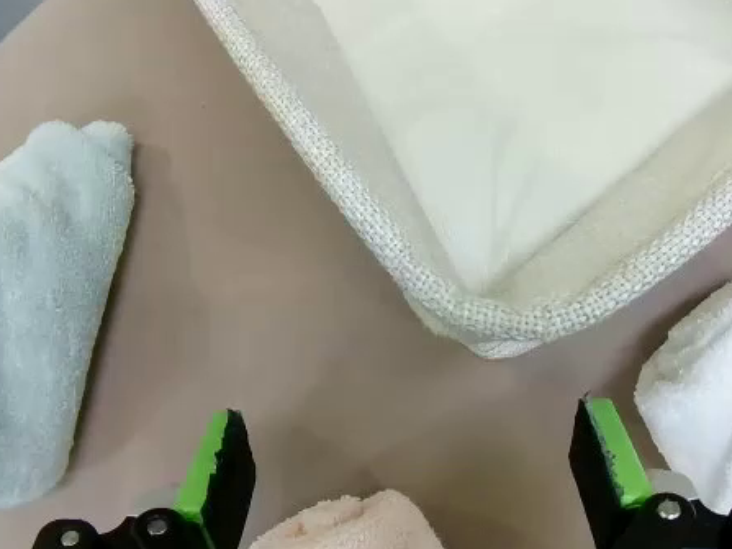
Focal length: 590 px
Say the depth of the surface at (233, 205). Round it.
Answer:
Depth: 0.26 metres.
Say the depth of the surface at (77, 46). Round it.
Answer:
Depth: 0.29 metres.
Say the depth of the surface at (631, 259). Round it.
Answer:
Depth: 0.10 metres.
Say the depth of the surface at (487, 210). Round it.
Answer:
Depth: 0.23 metres.
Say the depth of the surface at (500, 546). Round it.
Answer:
Depth: 0.22 metres.
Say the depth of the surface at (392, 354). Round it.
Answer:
Depth: 0.24 metres.
